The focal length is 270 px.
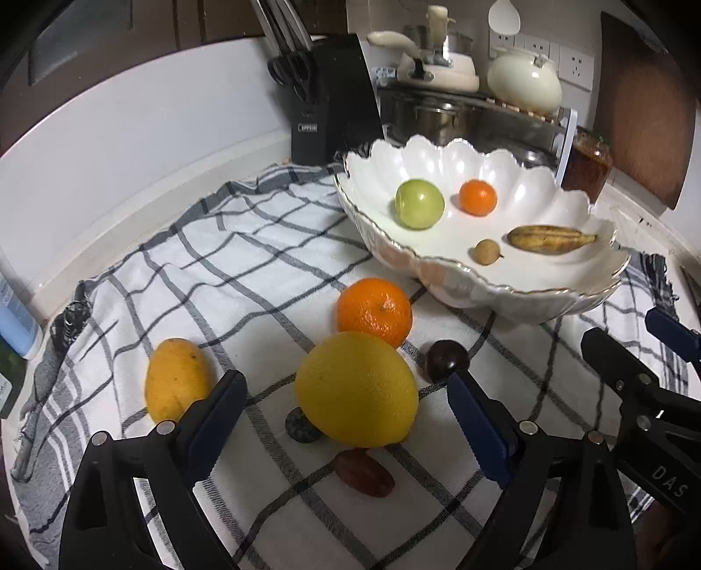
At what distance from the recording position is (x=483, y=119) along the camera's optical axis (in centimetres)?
43.4

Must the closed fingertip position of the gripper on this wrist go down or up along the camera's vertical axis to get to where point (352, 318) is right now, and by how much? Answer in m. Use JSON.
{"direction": "up", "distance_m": 0.023}

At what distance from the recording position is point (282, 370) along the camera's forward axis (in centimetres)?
16.6

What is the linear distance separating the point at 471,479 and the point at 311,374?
4.20 inches

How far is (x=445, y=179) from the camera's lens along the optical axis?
0.30 m

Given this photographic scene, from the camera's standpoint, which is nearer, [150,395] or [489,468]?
[489,468]

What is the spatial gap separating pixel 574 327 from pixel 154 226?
0.51 meters

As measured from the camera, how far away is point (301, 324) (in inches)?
7.52

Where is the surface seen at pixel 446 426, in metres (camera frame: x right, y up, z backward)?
(0.057, -0.074, -0.136)

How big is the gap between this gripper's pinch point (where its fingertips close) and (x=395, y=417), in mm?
35

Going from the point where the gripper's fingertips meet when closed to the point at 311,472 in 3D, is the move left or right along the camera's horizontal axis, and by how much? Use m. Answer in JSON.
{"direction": "left", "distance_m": 0.019}

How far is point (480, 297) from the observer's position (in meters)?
0.14

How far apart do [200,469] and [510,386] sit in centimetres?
17.5

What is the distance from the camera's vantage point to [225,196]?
33.8 cm

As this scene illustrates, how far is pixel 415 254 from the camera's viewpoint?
0.479ft

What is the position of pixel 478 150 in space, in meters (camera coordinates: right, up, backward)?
(0.288, 0.324, -0.481)

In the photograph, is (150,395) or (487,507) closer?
(487,507)

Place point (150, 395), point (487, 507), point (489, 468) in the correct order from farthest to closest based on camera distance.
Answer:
point (150, 395), point (487, 507), point (489, 468)

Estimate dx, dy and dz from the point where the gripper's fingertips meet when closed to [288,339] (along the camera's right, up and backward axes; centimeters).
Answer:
(-4.0, 0.6, -5.2)

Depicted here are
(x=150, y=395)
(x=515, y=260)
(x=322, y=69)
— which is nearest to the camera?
(x=150, y=395)

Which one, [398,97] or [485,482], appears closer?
[485,482]

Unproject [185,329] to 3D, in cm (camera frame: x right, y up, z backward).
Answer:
(-13.2, -2.6, -19.0)

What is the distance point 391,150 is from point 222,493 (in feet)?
1.15

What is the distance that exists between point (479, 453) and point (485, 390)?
8.7 centimetres

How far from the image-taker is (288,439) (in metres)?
0.14

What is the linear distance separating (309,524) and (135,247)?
368mm

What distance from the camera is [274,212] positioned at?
30.1 centimetres
